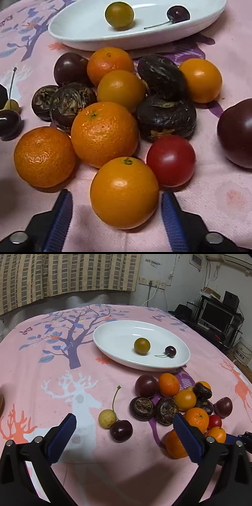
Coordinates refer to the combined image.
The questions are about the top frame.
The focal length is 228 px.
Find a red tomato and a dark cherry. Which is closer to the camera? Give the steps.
Red tomato: at (171, 161), depth ≈ 12.1 cm
Dark cherry: at (178, 14), depth ≈ 23.8 cm
Compare the depths: 12.1 < 23.8
Closer to the camera: red tomato
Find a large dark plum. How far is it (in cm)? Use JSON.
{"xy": [248, 133], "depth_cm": 11.0}
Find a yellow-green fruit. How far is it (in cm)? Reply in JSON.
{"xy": [119, 14], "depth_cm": 26.1}
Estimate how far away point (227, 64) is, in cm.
19.4
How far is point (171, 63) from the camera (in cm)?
15.1
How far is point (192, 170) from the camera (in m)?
0.125
